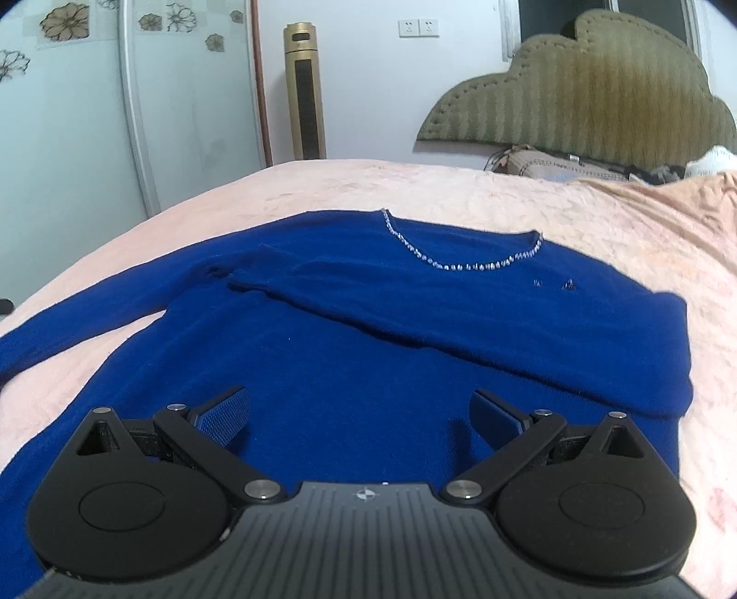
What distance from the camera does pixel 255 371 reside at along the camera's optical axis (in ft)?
0.692

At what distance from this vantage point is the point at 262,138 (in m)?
1.464

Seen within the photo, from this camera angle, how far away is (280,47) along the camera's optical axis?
1.228 m

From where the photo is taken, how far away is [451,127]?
1289mm

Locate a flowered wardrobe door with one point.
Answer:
[93,101]

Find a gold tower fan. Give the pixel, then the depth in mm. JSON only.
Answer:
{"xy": [305, 93], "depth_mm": 1134}

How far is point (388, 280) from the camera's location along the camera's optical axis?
29.4cm

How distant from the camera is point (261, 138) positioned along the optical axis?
146.4 centimetres

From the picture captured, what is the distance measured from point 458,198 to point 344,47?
122.3 centimetres

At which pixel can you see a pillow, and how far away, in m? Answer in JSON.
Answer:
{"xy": [552, 168], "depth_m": 0.907}

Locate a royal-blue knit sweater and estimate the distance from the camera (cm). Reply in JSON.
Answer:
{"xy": [350, 332], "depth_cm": 24.3}

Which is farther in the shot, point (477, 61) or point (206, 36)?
point (477, 61)

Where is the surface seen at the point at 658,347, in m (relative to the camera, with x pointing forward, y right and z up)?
(0.194, 0.231, -0.031)

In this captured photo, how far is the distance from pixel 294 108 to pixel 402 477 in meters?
1.376

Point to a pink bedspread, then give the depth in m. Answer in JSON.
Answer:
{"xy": [599, 216], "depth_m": 0.455}

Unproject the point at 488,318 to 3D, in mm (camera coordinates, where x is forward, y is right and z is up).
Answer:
(237, 89, -7)

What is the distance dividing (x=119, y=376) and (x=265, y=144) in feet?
5.152

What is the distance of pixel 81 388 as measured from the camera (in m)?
0.198

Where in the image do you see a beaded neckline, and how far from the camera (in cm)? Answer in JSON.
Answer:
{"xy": [460, 266], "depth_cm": 31.3}

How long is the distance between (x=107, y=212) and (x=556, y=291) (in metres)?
1.064

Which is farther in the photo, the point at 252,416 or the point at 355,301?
the point at 355,301

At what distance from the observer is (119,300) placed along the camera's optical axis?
283 millimetres

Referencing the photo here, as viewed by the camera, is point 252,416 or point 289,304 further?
point 289,304
